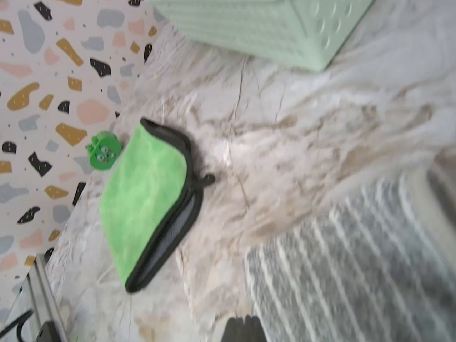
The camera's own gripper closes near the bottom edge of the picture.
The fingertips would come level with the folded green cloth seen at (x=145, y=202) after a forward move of 19.1 cm.
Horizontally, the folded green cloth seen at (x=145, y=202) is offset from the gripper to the left.
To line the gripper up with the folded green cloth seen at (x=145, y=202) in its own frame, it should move 12.2 cm left and 5.2 cm down.
